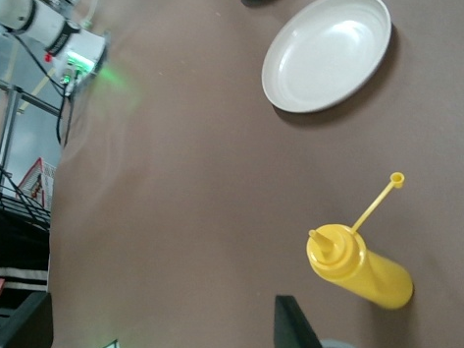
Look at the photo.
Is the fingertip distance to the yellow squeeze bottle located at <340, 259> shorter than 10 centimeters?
nope

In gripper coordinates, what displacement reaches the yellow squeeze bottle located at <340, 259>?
right 12.5 centimeters / down 2.6 centimeters / forward 11.9 centimeters

